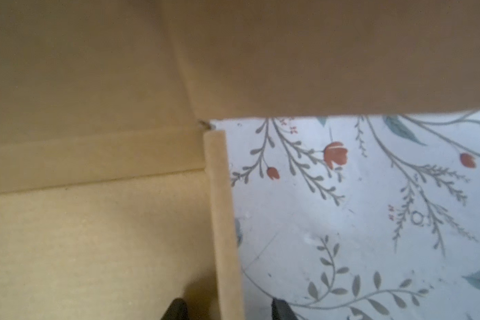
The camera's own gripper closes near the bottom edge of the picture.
(1) What planar nudge makes the fingers point straight at the tan-brown cardboard paper box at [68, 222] in cm?
Solution: Left by 7.4 centimetres; up by 2.6 centimetres
(2) Given the gripper's current pointing direction, how far ahead of the fingertips is the tan-brown cardboard paper box in cm?
Solution: Approx. 2.3 centimetres
